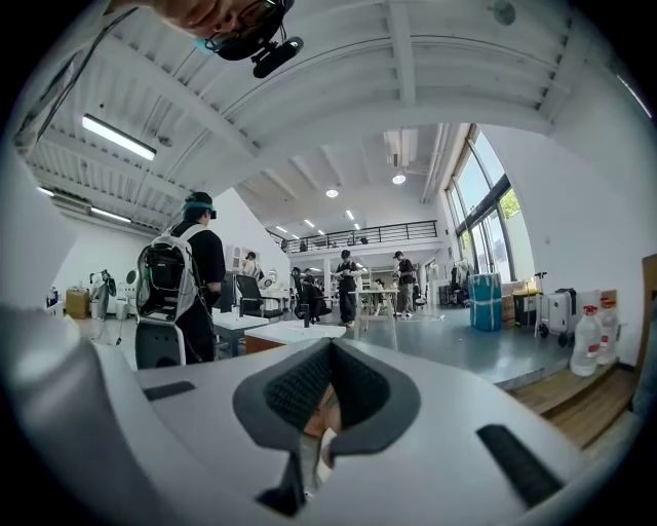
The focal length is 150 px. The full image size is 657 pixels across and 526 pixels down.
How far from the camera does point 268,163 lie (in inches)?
69.30

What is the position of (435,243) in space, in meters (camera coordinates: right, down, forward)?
(4.403, -0.792, 5.845)

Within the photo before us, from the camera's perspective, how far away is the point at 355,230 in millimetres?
6872

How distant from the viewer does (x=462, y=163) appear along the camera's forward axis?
3535mm

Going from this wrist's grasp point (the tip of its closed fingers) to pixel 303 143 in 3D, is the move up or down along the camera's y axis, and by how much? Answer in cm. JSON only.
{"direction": "up", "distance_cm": 142.8}

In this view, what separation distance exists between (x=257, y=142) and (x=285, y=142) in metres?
0.458

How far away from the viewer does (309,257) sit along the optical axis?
7.288 metres

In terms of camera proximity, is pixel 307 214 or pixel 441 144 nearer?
pixel 441 144

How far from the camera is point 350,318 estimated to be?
3.157 metres

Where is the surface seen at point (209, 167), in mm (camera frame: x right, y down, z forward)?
(-1976, -1532, 1884)

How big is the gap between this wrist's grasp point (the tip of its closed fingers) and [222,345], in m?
1.974

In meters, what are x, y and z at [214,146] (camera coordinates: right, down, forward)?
(-1.629, -1.605, 1.521)

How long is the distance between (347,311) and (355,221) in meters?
4.802

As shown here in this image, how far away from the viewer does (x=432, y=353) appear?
1.466 metres

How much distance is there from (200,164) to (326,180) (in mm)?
5661

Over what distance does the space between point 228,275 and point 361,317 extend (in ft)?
7.402

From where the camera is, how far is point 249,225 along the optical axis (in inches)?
169.87

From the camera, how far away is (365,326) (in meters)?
2.841

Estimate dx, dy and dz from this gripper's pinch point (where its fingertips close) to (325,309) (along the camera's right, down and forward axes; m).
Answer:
(-0.097, 0.744, 2.444)

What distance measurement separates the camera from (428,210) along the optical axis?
237.53 inches

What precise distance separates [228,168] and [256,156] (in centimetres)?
63.5

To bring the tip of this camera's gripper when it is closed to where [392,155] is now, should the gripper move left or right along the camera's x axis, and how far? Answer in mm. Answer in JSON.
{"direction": "right", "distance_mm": 1964}

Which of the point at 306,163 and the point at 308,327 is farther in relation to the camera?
the point at 306,163

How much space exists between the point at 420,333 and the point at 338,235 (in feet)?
18.251

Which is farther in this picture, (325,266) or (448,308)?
(325,266)

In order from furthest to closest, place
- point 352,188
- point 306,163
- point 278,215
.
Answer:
point 278,215, point 352,188, point 306,163

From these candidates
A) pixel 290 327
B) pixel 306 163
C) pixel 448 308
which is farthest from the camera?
pixel 306 163
